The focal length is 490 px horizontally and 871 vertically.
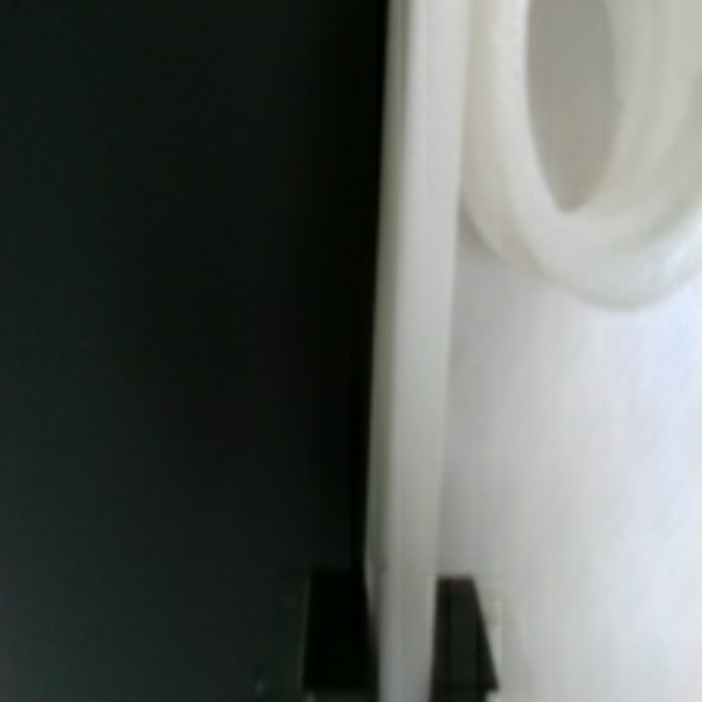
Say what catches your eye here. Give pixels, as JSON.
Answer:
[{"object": "raised round ring", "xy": [603, 158]}, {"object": "dark table", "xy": [173, 314]}]

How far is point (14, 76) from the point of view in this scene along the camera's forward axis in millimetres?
96
